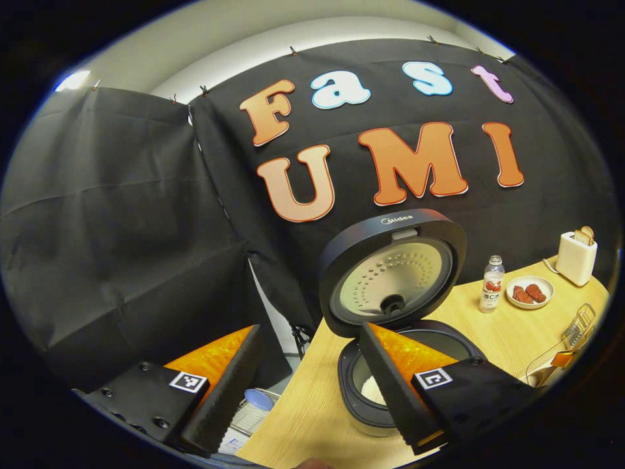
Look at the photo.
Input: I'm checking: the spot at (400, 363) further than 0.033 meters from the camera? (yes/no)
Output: yes
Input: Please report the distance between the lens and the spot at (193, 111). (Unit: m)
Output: 0.852
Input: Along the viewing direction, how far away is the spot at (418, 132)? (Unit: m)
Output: 0.574
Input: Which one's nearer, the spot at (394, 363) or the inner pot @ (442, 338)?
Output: spot at (394, 363)
